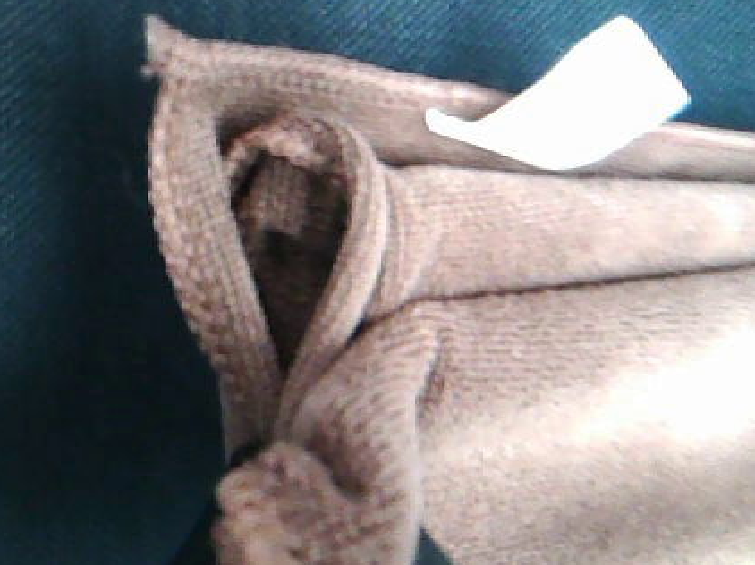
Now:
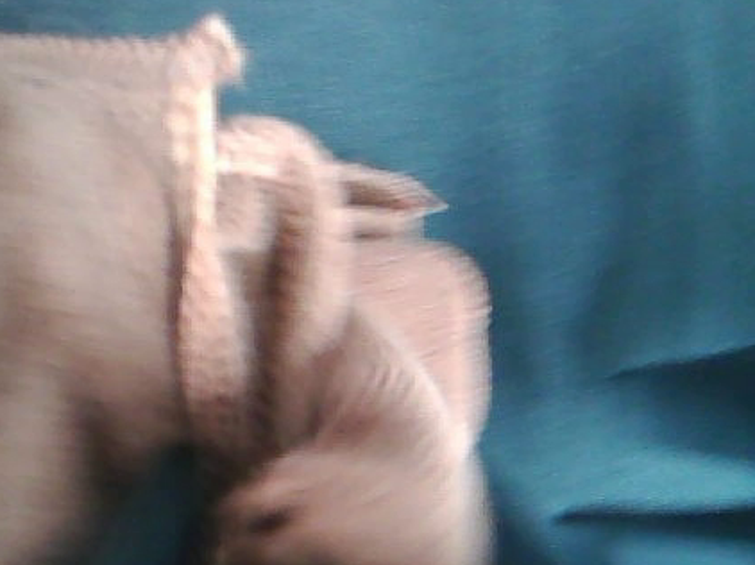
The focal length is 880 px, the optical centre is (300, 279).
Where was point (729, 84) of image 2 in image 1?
out of view
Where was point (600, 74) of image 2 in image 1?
out of view
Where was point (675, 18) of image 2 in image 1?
out of view
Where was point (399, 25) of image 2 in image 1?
out of view
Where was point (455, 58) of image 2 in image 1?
out of view
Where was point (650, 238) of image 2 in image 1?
out of view
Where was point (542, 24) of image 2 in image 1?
out of view
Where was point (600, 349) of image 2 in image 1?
out of view
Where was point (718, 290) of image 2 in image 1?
out of view
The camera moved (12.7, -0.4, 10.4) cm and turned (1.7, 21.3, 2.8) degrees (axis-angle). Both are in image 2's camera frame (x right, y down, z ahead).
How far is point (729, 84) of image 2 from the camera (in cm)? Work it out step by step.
Same point in image 1: out of view, so can't triangulate
Estimated depth ≈ 35.5 cm
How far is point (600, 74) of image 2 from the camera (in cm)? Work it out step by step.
Same point in image 1: out of view, so can't triangulate
Estimated depth ≈ 30.4 cm
